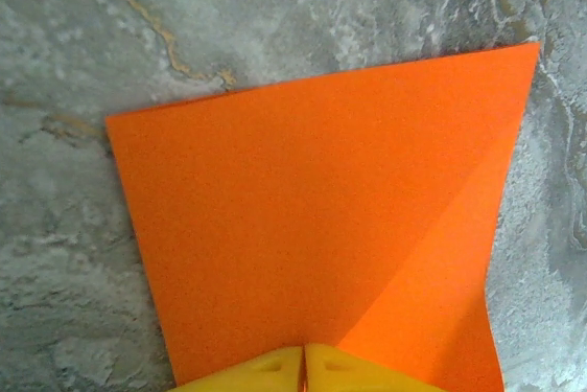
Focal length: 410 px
Q: vertical offset of the orange sheet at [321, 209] from the tool axis in the tool frame? Answer in cm. No need to be exact. Just the number. Count down as positive.
A: -4
